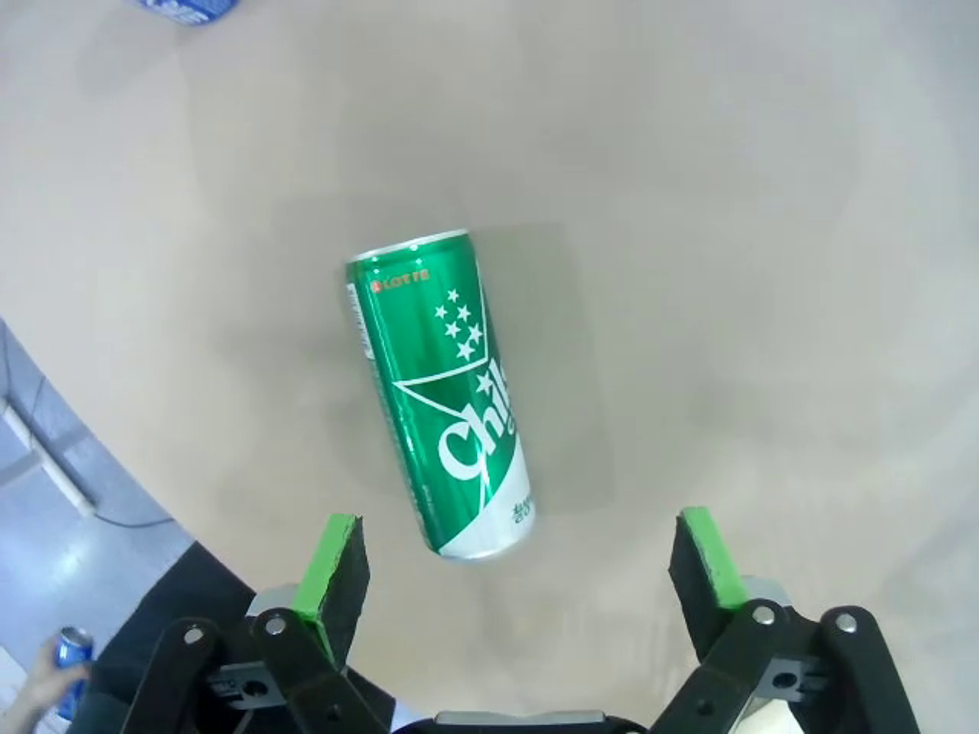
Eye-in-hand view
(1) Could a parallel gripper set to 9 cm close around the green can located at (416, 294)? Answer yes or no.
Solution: Yes
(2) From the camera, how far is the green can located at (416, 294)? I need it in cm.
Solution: 19.6 cm, roughly.
